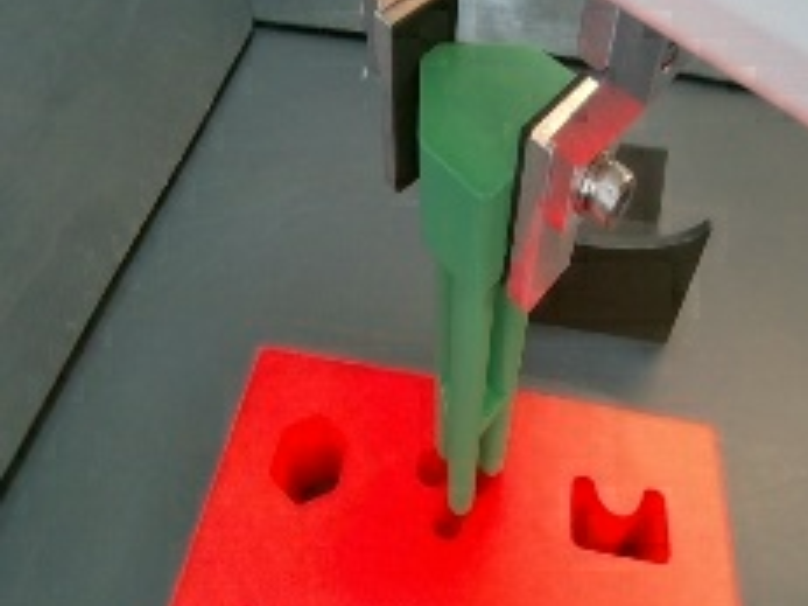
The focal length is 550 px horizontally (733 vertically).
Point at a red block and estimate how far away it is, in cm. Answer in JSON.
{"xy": [585, 600], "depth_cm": 22.2}
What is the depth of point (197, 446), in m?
0.31
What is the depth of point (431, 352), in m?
0.34
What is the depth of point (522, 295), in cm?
13.6
